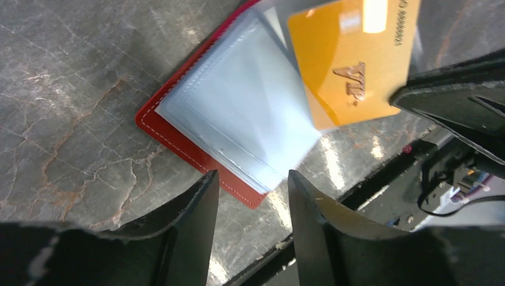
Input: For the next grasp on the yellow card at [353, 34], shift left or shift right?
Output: right
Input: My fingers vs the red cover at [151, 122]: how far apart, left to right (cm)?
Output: left: 5.2 cm
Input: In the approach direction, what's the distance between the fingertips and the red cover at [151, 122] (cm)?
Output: 1.2 cm
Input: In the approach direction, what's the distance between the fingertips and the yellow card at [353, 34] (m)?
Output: 0.030 m
